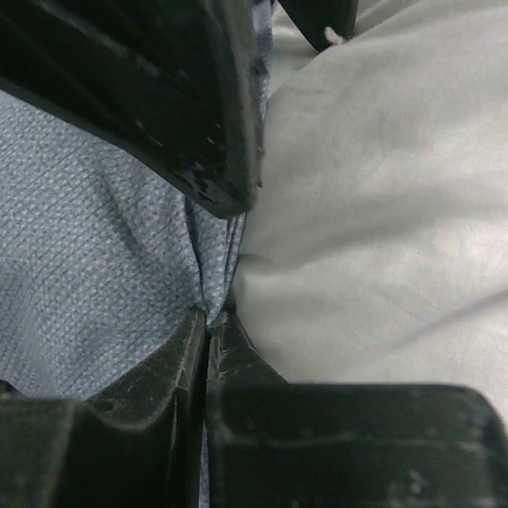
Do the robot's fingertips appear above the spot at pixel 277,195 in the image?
no
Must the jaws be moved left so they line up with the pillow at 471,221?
no
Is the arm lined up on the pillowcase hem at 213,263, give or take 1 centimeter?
no
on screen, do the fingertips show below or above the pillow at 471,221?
below
